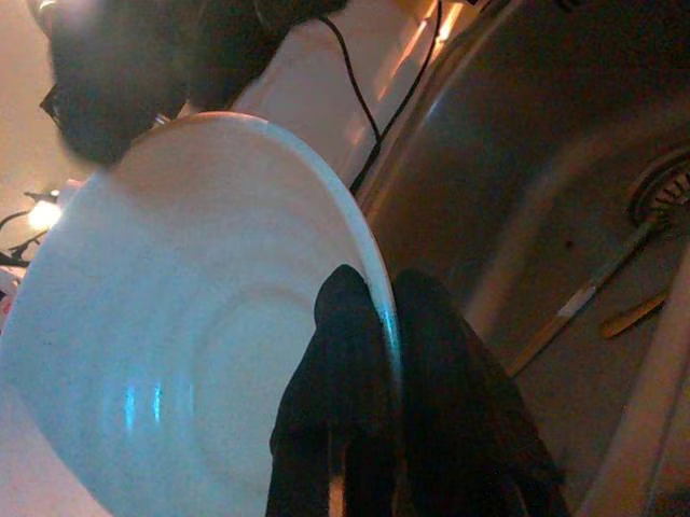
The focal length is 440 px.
The z-distance from the camera to the round white bowl at [183, 324] is 0.173 m.
Of pixel [260, 303] and pixel [576, 307], nearest the camera position is pixel [260, 303].
Looking at pixel [439, 463] and pixel [395, 88], what sits nearer the lens is pixel [439, 463].
Of pixel [273, 220] and pixel [403, 336], the shallower in depth is pixel [403, 336].
Pixel [474, 296] sits 0.466 m from the camera.
The segment joining the round white bowl at [183, 324] and pixel [439, 463] has a length of 0.135 m.
The distance of pixel [403, 336] from pixel [474, 296] is about 0.411 m.
